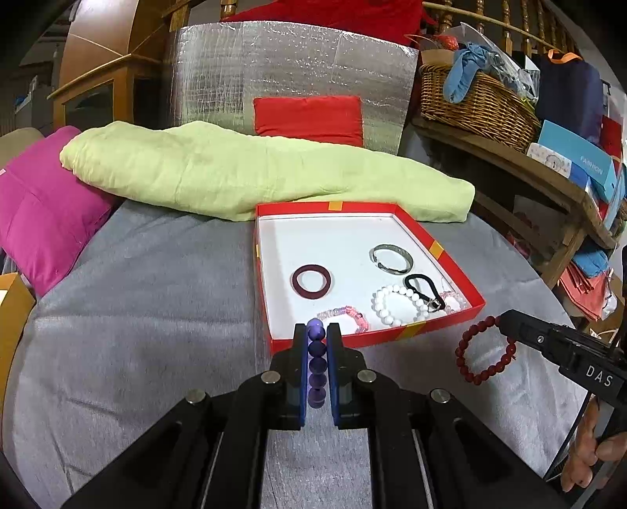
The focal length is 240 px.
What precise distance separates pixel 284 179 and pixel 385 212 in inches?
7.93

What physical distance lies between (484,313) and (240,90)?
1.011 metres

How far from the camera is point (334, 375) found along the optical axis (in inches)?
3.22

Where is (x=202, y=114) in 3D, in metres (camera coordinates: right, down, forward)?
(-0.443, -0.618, 0.740)

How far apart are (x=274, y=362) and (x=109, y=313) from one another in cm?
25.0

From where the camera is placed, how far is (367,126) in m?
0.861

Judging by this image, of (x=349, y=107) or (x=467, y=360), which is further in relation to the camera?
(x=349, y=107)

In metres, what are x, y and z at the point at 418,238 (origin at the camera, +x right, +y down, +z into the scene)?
(0.180, -0.052, 0.382)

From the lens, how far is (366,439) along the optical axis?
0.152 m

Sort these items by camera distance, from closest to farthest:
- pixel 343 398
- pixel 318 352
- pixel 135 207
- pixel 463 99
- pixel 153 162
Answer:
1. pixel 343 398
2. pixel 318 352
3. pixel 153 162
4. pixel 135 207
5. pixel 463 99

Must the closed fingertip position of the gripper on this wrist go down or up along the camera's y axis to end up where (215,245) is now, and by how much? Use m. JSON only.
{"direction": "up", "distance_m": 0.069}

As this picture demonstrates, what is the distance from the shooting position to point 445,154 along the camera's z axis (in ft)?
3.069

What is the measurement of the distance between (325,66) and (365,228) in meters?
0.770

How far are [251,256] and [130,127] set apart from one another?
399 mm

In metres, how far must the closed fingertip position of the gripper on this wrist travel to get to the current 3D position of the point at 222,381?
0.113

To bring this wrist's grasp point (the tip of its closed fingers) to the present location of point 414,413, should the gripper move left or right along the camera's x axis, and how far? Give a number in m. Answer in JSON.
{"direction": "right", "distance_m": 0.034}

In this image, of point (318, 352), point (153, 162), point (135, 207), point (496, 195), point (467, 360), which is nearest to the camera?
point (318, 352)

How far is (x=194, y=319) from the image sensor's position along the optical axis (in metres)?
0.227

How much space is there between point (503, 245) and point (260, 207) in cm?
57.3

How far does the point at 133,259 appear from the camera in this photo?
11.00 inches

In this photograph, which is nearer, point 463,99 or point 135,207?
point 135,207

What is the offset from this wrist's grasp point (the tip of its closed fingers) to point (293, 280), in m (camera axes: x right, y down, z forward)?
(-0.023, -0.021, 0.146)

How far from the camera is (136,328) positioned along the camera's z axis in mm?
201

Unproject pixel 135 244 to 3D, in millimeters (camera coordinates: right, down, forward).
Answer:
(-282, -38, 302)

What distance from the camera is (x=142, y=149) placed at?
0.951 ft

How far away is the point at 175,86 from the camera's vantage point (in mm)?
612

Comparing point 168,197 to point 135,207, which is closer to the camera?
point 168,197
